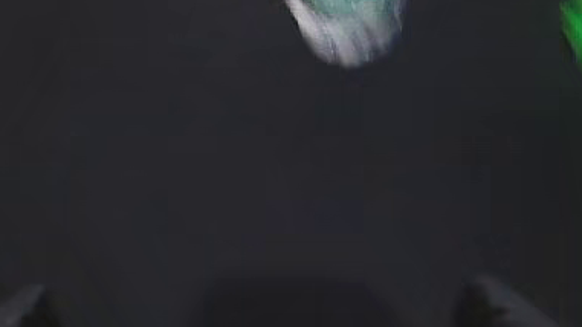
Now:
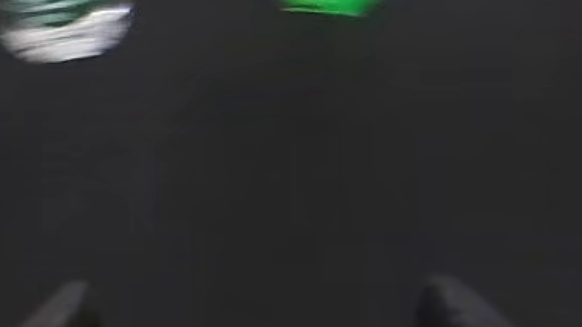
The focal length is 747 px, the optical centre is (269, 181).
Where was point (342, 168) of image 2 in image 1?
[563, 214]
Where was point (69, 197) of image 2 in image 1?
[298, 163]
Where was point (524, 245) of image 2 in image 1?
out of view
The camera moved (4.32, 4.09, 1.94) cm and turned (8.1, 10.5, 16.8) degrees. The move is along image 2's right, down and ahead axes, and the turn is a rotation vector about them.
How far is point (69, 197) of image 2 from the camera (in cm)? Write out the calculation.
Same point in image 1: (298, 163)
Lens distortion: small
Corrected for the turn = (298, 163) rotated by (-8.1, -10.5, -16.8) degrees = (171, 281)
Shift in x = 171 - 69 = 102 px
Pixels from centre = 171 - 269 = -98 px
Depth = (focal length · move right - pixels from centre · move ahead) / shift = (747 · 4.32 - (-98) · 1.94) / 102 = (3227.04 - (-190.12)) / 102 = 3417.16 / 102 = 33.5 cm
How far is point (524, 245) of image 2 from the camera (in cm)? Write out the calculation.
Same point in image 1: out of view, so can't triangulate
Estimated depth ≈ 32.1 cm
